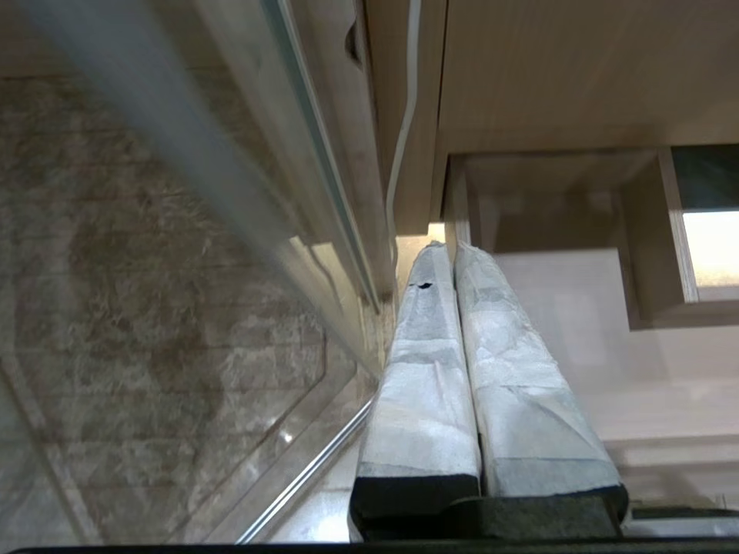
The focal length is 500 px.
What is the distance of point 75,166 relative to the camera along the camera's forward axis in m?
0.64

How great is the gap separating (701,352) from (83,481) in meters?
0.61

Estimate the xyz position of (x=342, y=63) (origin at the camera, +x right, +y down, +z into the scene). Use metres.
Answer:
(-0.011, -0.089, 0.211)

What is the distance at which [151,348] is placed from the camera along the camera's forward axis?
0.57m

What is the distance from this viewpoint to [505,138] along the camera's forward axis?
32.7cm

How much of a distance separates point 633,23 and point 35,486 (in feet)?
2.15

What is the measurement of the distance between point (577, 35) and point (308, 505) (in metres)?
0.49

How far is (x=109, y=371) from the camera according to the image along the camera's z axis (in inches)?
22.26

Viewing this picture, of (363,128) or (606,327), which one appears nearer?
(363,128)

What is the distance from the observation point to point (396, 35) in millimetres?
235

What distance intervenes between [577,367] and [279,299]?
0.33 meters

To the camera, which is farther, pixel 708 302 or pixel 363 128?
pixel 708 302

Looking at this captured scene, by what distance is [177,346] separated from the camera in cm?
57.1

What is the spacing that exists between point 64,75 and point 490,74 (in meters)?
0.63

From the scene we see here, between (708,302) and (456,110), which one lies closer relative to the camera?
(456,110)

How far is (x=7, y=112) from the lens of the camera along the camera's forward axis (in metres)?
0.67

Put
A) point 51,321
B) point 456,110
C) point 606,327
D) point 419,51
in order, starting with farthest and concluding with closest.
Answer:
point 51,321 → point 606,327 → point 456,110 → point 419,51

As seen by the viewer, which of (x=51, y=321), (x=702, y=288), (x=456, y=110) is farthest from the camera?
(x=51, y=321)

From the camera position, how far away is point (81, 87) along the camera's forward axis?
0.67 m

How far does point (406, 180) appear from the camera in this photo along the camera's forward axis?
0.37m

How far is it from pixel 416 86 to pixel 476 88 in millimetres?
34

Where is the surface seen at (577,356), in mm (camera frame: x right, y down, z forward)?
(173, 66, 406)

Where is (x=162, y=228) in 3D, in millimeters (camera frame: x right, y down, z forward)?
(-245, -58, 614)
